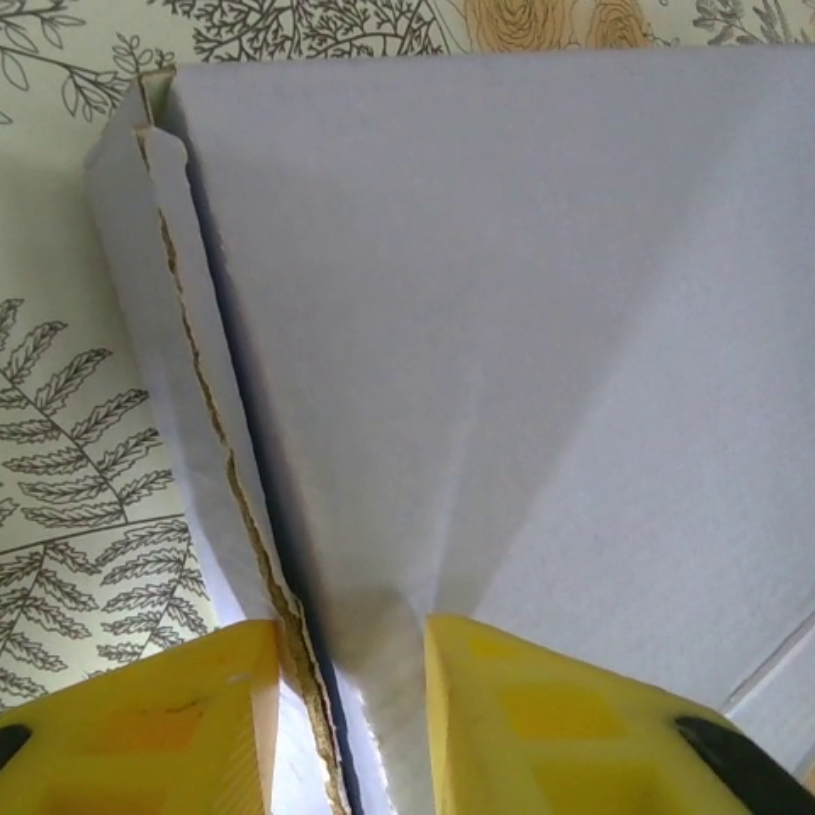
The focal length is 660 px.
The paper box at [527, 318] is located 0.059 m from the end effector's fingertips.
